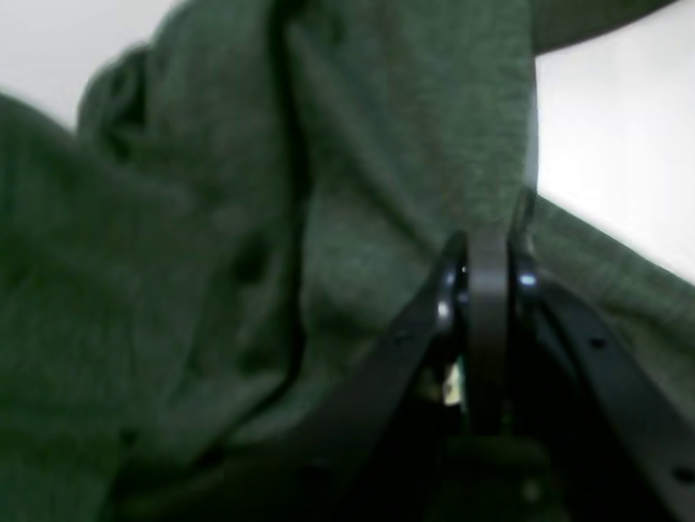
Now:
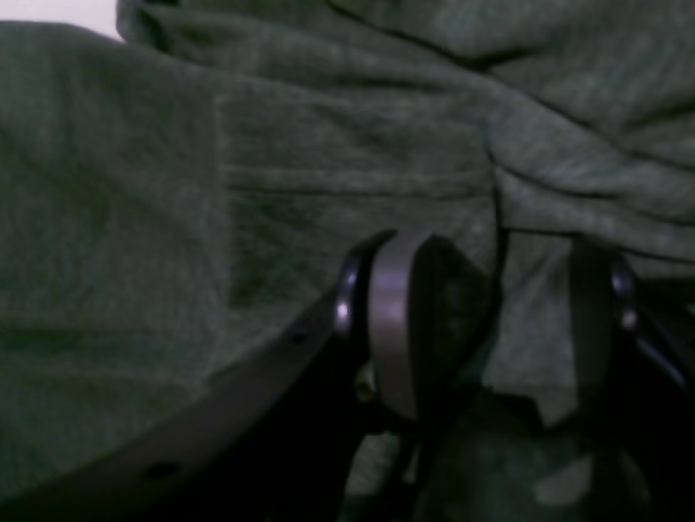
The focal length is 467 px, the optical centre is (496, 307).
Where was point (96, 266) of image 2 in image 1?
[10, 315]
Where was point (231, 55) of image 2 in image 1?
[201, 166]
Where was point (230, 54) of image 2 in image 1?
[200, 165]
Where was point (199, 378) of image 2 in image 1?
[110, 435]
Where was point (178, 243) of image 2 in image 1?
[111, 309]
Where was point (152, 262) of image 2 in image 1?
[78, 321]
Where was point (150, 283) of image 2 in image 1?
[71, 340]
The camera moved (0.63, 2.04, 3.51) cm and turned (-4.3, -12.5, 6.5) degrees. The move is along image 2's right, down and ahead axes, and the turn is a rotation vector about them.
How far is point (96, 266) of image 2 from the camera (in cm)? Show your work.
Same point in image 1: (10, 315)
Lens distortion: too large to triangulate
Estimated depth ≈ 15.7 cm
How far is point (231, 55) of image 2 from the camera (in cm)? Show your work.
Same point in image 1: (201, 166)
Lens distortion: small
Corrected for the turn = (201, 166) rotated by (4.3, 12.5, -6.5) degrees = (309, 170)
Parallax in y = 170 - 55 = 115 px
Pixels from centre = 170 - 307 = -137 px
Depth = (focal length · move down - pixels from centre · move ahead) / parallax = (467 · 2.04 - (-137) · 3.51) / 115 = (952.68 - (-480.87)) / 115 = 1433.55 / 115 = 12.5 cm
